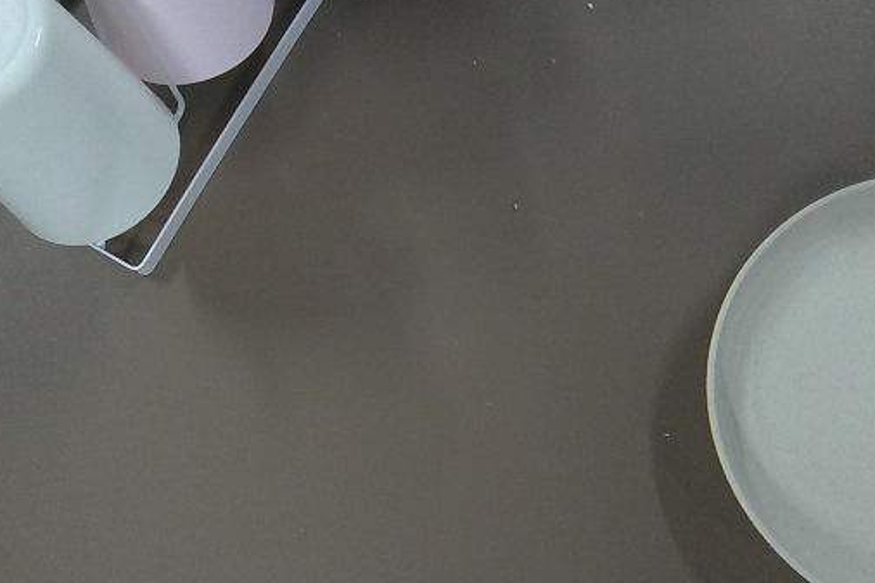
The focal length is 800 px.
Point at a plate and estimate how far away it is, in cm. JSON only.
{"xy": [813, 341], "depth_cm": 37.2}
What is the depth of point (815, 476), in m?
0.363
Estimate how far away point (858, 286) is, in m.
0.374
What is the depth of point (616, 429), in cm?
37.7
